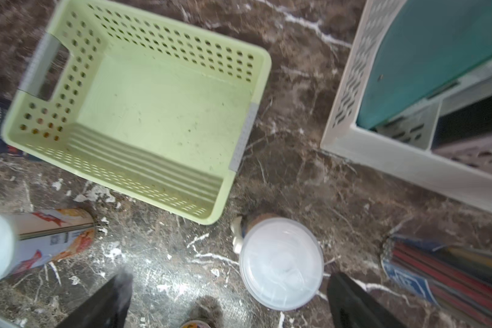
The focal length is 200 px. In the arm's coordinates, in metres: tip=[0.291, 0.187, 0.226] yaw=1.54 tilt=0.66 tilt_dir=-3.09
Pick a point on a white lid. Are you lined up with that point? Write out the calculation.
White lid: pixel (280, 259)
Where the gripper would land if it went straight down: (236, 235)
Gap right in the picture: about 0.037 m
Gap up in the picture: about -0.002 m
Picture right, in the arm's axes = (cos(yaw), sin(yaw)) = (cos(1.54), sin(1.54)) = (0.031, 1.000)
Picture up, in the arm's axes = (-sin(yaw), cos(yaw)) = (-1.000, 0.031)
Move = gap right * picture right + gap up * picture up = 0.037 * (0.031, 1.000) + (-0.002) * (-1.000, 0.031) = (0.003, 0.037) m
New position = tip + move = (0.291, 0.187) + (0.003, 0.037) = (0.294, 0.224) m
Length of the move = sqrt(0.003^2 + 0.037^2) = 0.037 m
Lined up (within 0.02 m)? 0.037 >= 0.02, so no
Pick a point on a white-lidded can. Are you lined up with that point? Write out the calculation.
White-lidded can: pixel (1, 245)
Where the gripper would land if it went straight down: (236, 235)
Gap right in the picture: about -0.230 m
Gap up in the picture: about -0.001 m
Picture right, in the arm's axes = (cos(yaw), sin(yaw)) = (cos(1.54), sin(1.54)) = (0.031, 1.000)
Picture up, in the arm's axes = (-sin(yaw), cos(yaw)) = (-1.000, 0.031)
Move = gap right * picture right + gap up * picture up = -0.230 * (0.031, 1.000) + (-0.001) * (-1.000, 0.031) = (-0.006, -0.230) m
New position = tip + move = (0.291, 0.187) + (-0.006, -0.230) = (0.285, -0.043) m
Length of the move = sqrt((-0.006)^2 + (-0.230)^2) = 0.230 m
Lined up (within 0.02 m)? 0.230 >= 0.02, so no
